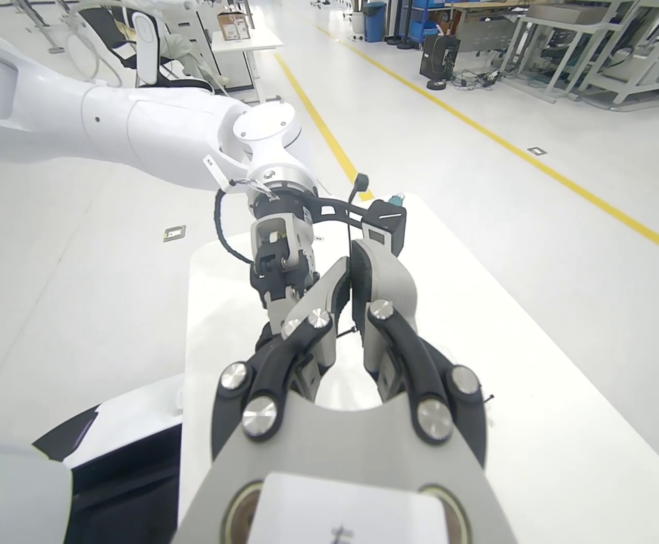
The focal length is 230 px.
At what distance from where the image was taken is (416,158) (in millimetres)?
2032

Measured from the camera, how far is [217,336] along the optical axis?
41.1cm

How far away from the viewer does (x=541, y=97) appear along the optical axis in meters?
2.708

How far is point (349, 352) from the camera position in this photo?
39.6cm

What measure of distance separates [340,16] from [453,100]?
4365mm

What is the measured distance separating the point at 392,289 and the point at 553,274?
63.02 inches

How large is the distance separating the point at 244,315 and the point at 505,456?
45.8cm

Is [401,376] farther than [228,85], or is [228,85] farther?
[228,85]

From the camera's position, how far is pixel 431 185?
70.38 inches

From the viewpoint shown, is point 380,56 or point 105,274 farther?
point 380,56

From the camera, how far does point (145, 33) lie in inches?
74.43

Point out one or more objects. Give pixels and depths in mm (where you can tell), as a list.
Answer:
- white table [514,361]: 376 mm
- zip tie [360,183]

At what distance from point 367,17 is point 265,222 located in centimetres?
602.1

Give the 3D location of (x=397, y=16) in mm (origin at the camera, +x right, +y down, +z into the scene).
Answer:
(869, -4292, 4142)

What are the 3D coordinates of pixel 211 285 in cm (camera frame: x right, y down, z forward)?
(-28.9, 6.5, 47.8)

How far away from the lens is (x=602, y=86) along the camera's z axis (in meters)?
2.499

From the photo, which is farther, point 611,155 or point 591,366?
point 611,155

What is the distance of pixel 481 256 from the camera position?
1342 millimetres
